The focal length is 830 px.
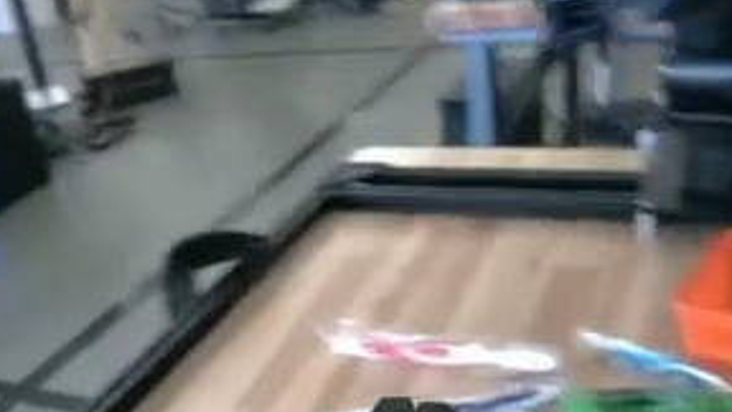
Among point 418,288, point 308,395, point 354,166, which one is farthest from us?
point 354,166

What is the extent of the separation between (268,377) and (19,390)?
1946mm

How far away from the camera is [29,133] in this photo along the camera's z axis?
12.213 ft

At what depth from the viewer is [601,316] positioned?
62.0cm

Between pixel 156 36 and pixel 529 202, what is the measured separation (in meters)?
5.08

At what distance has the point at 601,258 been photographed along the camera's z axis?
0.71 m

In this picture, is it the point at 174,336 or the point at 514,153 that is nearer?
the point at 174,336

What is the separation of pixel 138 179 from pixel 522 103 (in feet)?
7.28

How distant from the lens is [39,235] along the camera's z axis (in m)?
3.36

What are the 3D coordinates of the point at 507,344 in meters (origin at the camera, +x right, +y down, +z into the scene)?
(0.103, 0.102, 0.598)

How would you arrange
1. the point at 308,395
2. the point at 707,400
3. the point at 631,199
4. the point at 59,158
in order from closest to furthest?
the point at 707,400 < the point at 308,395 < the point at 631,199 < the point at 59,158

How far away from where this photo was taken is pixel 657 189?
2.439 feet

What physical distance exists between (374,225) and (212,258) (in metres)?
0.18

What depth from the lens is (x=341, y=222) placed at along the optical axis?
85.2 centimetres

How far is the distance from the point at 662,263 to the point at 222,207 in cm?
281.2

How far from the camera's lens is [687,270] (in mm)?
672

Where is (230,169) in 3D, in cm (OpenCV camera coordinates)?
(-62.2, -16.1, 379.0)

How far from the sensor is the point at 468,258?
29.16 inches

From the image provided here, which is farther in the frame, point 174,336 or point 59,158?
point 59,158

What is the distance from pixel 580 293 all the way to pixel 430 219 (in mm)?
212

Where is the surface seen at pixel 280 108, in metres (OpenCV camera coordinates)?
(-0.467, -0.522, 4.574)

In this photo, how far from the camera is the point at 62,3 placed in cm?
488.6

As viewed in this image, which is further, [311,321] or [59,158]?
[59,158]
